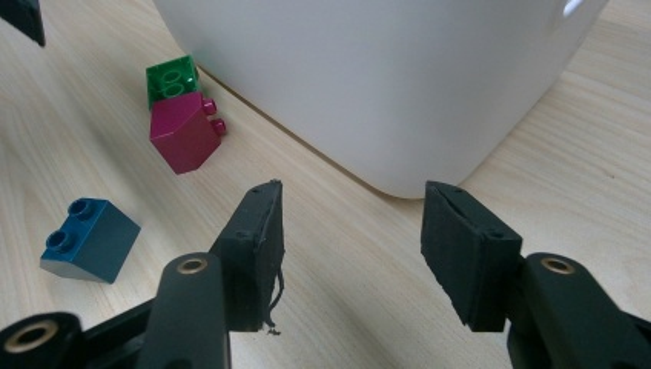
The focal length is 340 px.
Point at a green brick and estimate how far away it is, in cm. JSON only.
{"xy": [172, 76], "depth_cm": 22.6}
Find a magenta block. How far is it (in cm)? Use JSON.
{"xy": [186, 134], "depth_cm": 18.4}
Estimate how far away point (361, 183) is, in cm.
18.2
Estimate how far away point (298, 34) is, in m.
0.125
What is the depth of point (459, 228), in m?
0.078
